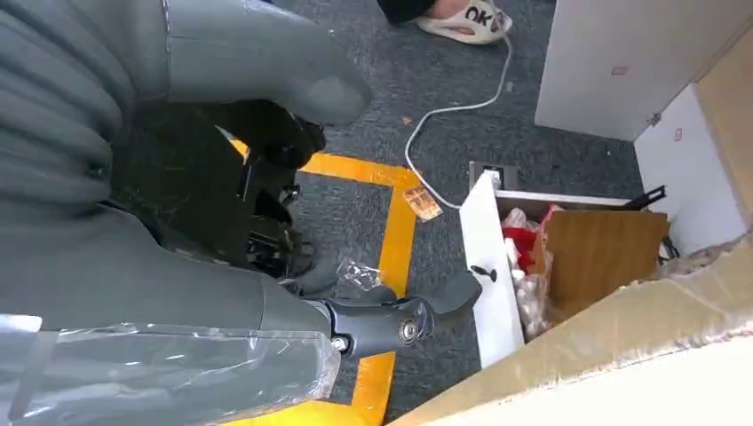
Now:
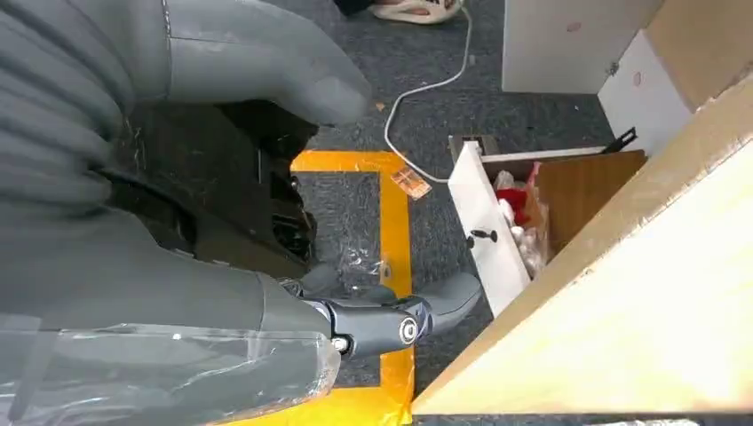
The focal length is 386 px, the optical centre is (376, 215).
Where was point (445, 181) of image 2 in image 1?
[457, 207]
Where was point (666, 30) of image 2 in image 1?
[717, 89]
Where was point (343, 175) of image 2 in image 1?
[356, 184]
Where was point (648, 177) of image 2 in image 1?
[575, 335]
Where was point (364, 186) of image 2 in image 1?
[374, 199]
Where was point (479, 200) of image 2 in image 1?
[485, 235]
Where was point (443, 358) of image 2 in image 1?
[420, 390]
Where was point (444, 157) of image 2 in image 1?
[461, 182]
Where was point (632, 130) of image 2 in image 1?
[661, 189]
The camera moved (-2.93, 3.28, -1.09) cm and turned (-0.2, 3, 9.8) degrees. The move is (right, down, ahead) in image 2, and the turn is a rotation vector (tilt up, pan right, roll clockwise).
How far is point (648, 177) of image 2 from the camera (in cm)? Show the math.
Same point in image 1: (575, 335)
Lens distortion: small
Without the rotation = (575, 335) rotated by (0.2, -3, -9.8) degrees = (567, 297)
Shift in y = 297 - 177 = 120 px
Pixels from centre = 297 - 215 = 82 px
Depth = (focal length × move down - pixels from centre × move ahead) / shift = (386 × 3.28 - 82 × (-1.09)) / 120 = (1266.08 - (-89.38)) / 120 = 1355.46 / 120 = 11.3 cm
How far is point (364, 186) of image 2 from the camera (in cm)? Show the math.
Same point in image 1: (374, 199)
Lens distortion: small
Without the rotation = (374, 199) rotated by (0.2, -3, -9.8) degrees = (351, 200)
Shift in y = 200 - 186 = 14 px
Pixels from centre = 200 - 215 = -15 px
Depth = (focal length × move down - pixels from centre × move ahead) / shift = (386 × 3.28 - (-15) × (-1.09)) / 14 = (1266.08 - 16.35) / 14 = 1249.73 / 14 = 89.3 cm
